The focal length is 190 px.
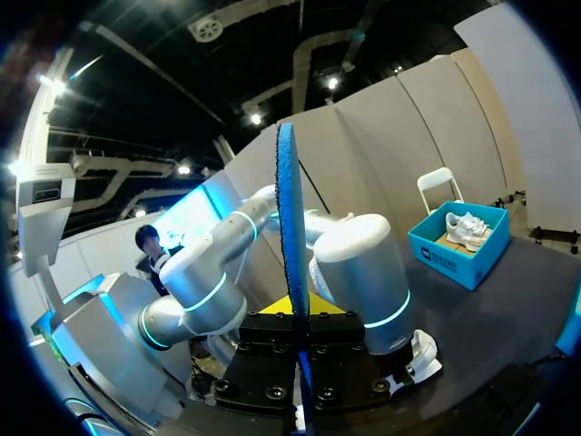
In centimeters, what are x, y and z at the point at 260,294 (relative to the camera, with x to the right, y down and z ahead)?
(-50.6, 85.1, 213.7)

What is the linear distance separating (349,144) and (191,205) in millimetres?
1759

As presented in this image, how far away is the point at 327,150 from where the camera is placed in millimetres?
1705

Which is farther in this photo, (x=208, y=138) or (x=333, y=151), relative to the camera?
(x=208, y=138)

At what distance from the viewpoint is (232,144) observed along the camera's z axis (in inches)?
180.73

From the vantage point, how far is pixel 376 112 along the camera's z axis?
1662mm

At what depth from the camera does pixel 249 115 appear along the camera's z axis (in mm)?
4181

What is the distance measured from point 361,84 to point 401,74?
3.20 m

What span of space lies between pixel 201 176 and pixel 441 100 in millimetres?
5418

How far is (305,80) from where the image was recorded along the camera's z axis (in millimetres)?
3769

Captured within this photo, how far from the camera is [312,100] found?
4319 mm

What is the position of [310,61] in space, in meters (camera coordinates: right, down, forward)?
(0.152, -3.713, 3.205)

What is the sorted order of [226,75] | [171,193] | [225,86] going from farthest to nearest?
[171,193] > [225,86] > [226,75]

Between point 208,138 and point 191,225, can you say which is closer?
point 191,225

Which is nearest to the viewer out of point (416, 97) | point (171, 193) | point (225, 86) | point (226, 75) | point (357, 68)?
point (416, 97)

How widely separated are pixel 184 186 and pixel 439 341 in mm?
5604

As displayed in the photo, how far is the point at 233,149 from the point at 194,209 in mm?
3454

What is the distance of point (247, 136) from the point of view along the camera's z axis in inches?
181.30

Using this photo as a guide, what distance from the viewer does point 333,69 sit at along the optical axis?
145.58 inches

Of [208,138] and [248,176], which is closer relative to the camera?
[248,176]

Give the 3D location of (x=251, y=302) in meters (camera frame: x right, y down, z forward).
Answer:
(-0.610, 0.942, 2.074)

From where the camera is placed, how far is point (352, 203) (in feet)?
5.90

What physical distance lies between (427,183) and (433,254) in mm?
1474
